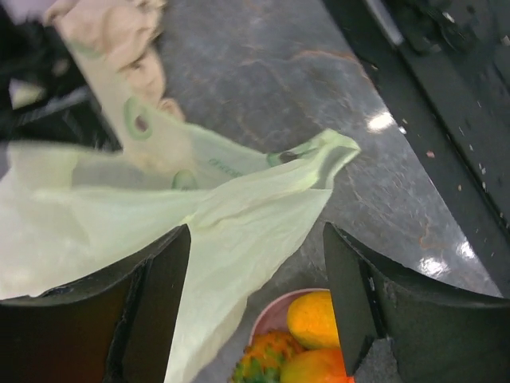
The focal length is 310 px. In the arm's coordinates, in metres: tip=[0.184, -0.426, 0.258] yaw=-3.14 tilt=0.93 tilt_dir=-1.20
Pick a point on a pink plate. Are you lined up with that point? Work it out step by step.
Pink plate: at (273, 317)
Going straight down, the gripper lands at: (347, 202)
Offset right in the image ≈ -0.084 m
Offset up in the image ≈ -0.143 m
Image right, in the arm's axes = (cos(yaw), sin(yaw)) = (cos(-3.14), sin(-3.14)) = (-1.000, -0.002)
Image up, in the arm's axes = (-sin(yaw), cos(yaw)) = (0.002, -1.000)
Move = offset right · image right + offset up · image up = -0.084 · (-1.000, -0.002) + (-0.143) · (0.002, -1.000) = (0.084, 0.143) m
Target = tip + move = (0.184, -0.426) + (0.084, 0.143) = (0.268, -0.283) m
Length of the move = √(0.084² + 0.143²) = 0.166 m
Lined up (within 0.02 m)? 0.166 ≥ 0.02, so no
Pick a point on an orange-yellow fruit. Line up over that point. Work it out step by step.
Orange-yellow fruit: at (311, 315)
Going straight down, the gripper lands at: (347, 202)
Offset right in the image ≈ -0.022 m
Offset up in the image ≈ -0.110 m
Image right, in the arm's axes = (cos(yaw), sin(yaw)) = (cos(-3.14), sin(-3.14)) = (-1.000, -0.002)
Image up, in the arm's axes = (-sin(yaw), cos(yaw)) = (0.002, -1.000)
Move = offset right · image right + offset up · image up = -0.022 · (-1.000, -0.002) + (-0.110) · (0.002, -1.000) = (0.022, 0.110) m
Target = tip + move = (0.184, -0.426) + (0.022, 0.110) = (0.206, -0.316) m
Length of the move = √(0.022² + 0.110²) = 0.112 m
Already lined up (within 0.02 m)? 0.112 ≥ 0.02, so no
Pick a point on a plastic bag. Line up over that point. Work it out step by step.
Plastic bag: at (80, 209)
Going straight down, the gripper lands at: (347, 202)
Offset right in the image ≈ -0.239 m
Offset up in the image ≈ -0.004 m
Image right, in the arm's axes = (cos(yaw), sin(yaw)) = (cos(-3.14), sin(-3.14)) = (-1.000, -0.002)
Image up, in the arm's axes = (-sin(yaw), cos(yaw)) = (0.002, -1.000)
Move = offset right · image right + offset up · image up = -0.239 · (-1.000, -0.002) + (-0.004) · (0.002, -1.000) = (0.239, 0.004) m
Target = tip + move = (0.184, -0.426) + (0.239, 0.004) = (0.423, -0.422) m
Length of the move = √(0.239² + 0.004²) = 0.239 m
Already lined up (within 0.02 m)? 0.239 ≥ 0.02, so no
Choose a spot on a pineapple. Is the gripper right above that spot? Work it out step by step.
Pineapple: at (272, 349)
Going straight down, the gripper lands at: (347, 202)
Offset right in the image ≈ -0.065 m
Offset up in the image ≈ -0.156 m
Image right, in the arm's axes = (cos(yaw), sin(yaw)) = (cos(-3.14), sin(-3.14)) = (-1.000, -0.002)
Image up, in the arm's axes = (-sin(yaw), cos(yaw)) = (0.002, -1.000)
Move = offset right · image right + offset up · image up = -0.065 · (-1.000, -0.002) + (-0.156) · (0.002, -1.000) = (0.065, 0.156) m
Target = tip + move = (0.184, -0.426) + (0.065, 0.156) = (0.249, -0.270) m
Length of the move = √(0.065² + 0.156²) = 0.169 m
Lined up (within 0.02 m)? 0.169 ≥ 0.02, so no
